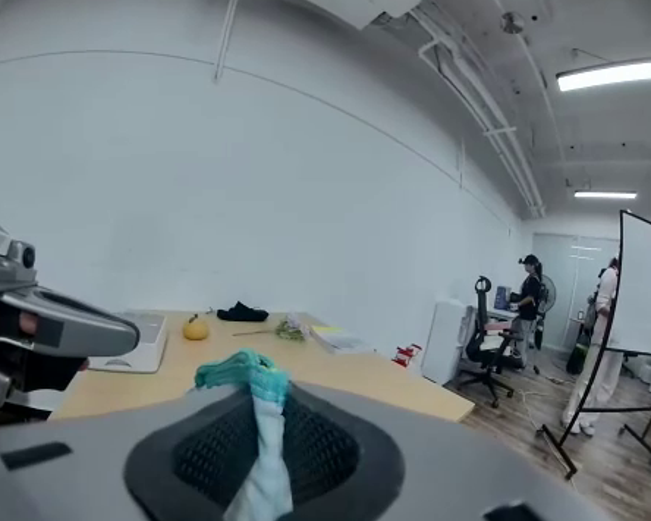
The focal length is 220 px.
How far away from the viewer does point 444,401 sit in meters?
0.56

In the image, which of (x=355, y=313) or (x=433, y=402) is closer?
(x=433, y=402)

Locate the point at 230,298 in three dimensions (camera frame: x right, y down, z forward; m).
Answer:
(-0.499, 0.203, 1.088)

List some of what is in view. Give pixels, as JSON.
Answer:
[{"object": "pouch", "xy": [264, 489]}]

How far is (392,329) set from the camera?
1902 millimetres

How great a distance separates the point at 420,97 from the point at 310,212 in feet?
6.24

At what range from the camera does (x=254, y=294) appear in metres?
1.17

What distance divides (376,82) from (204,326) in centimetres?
219.0

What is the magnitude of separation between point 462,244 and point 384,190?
1.49 m

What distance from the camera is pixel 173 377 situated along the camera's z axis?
16.83 inches

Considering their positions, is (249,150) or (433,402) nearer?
(433,402)

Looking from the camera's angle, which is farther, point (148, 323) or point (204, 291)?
point (204, 291)

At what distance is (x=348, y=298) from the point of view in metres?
1.57

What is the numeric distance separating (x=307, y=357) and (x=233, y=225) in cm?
75.2

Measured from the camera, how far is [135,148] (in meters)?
0.76

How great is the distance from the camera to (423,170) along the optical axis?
201.6cm

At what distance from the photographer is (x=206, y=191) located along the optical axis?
977 millimetres

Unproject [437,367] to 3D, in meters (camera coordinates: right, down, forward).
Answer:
(1.252, 1.116, 2.208)
